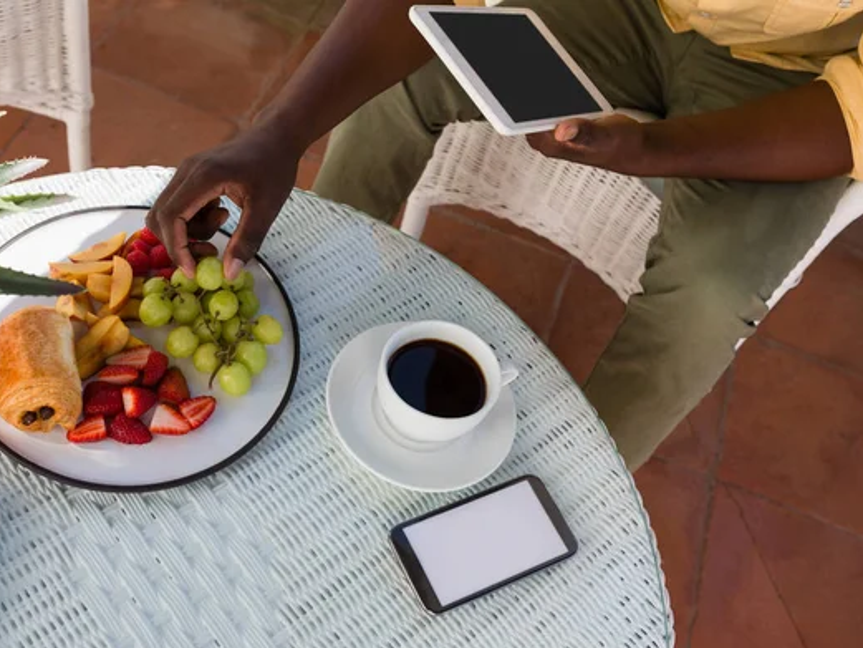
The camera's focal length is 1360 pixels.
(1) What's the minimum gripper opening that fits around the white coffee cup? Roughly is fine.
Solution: approx. 10cm
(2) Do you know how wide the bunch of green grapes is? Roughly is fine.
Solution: approx. 12cm
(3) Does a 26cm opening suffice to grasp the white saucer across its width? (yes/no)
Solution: yes
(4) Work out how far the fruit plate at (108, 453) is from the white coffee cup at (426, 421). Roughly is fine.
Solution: approx. 26cm
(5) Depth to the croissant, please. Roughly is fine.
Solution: approx. 107cm
